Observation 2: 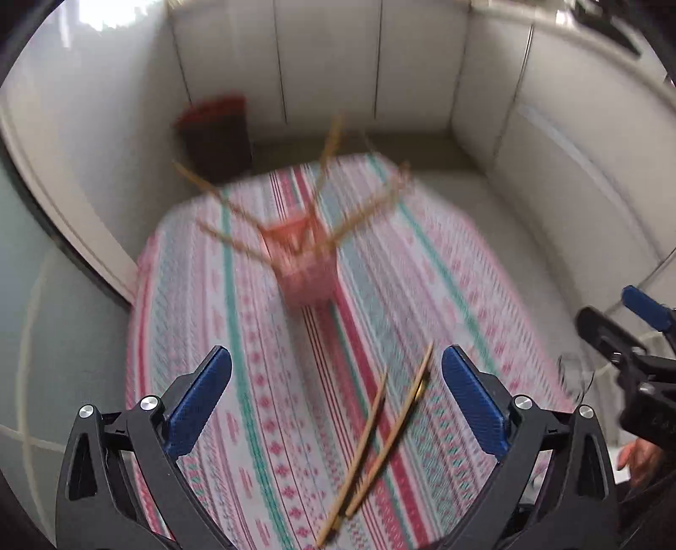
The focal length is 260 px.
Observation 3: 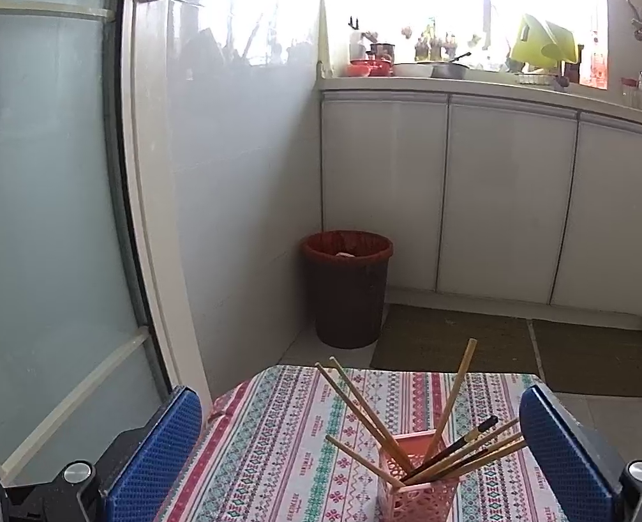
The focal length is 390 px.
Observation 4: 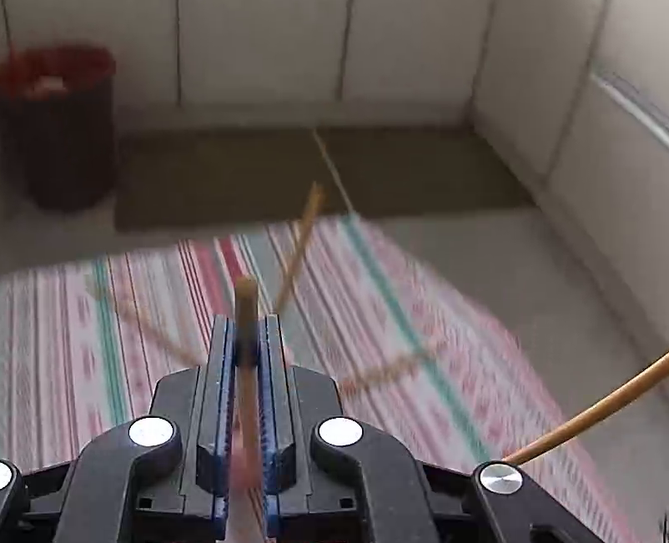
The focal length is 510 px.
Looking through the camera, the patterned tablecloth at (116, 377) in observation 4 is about 0.453 m away.
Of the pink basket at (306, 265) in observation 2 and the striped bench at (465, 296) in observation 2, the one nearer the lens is the pink basket.
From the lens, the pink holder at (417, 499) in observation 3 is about 0.330 m away.
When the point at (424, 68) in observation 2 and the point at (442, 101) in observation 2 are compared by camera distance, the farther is the point at (442, 101) in observation 2.
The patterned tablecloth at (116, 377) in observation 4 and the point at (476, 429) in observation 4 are 0.349 m apart.
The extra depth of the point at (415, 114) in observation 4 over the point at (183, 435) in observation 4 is 1.273 m.
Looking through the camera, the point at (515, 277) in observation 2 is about 0.662 m away.
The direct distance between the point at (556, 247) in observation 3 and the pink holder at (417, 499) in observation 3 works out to 1.031 m.
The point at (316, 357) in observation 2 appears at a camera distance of 0.303 m.
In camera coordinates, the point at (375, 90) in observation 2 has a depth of 0.908 m.
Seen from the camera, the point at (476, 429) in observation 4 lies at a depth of 0.476 m.
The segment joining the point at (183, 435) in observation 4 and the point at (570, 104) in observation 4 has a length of 1.121 m.
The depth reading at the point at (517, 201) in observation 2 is 0.774 m.
